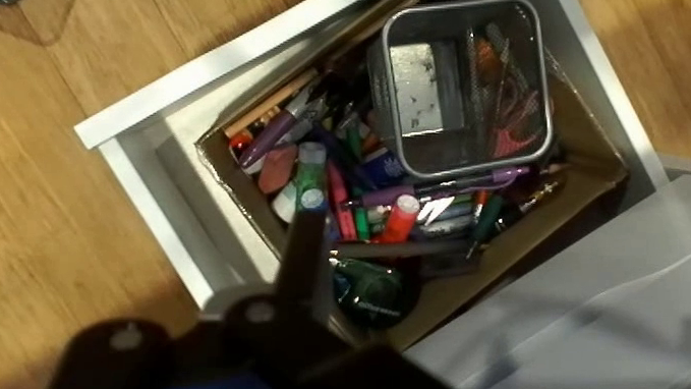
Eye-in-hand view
please estimate depth for the cardboard box near [583, 140]
In meters, please. Roughly is fine. Format: JSON
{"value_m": 0.54}
Determine the distance from the surface at [445, 63] to the cardboard box near [583, 140]. In meters, please. Roughly is fine. Format: JSON
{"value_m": 0.12}
How much more depth does the surface at [170, 295] have than the surface at [249, 235]? In meters, please. Roughly is fine. Format: JSON
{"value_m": 0.34}
Who's farther from the camera here, the surface at [451, 9] or the surface at [393, 257]? Format: JSON
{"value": "surface at [393, 257]"}
what is distance between the surface at [393, 257] and the surface at [170, 295]
In meters, please. Roughly is fine. Format: JSON
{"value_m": 0.48}
Depth of the surface at [690, 117] from the viewer? In meters, please. Roughly is fine. Format: JSON
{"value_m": 0.99}
Between the surface at [445, 63] and the surface at [110, 69], what's closest to the camera? Format: JSON
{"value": "surface at [445, 63]"}
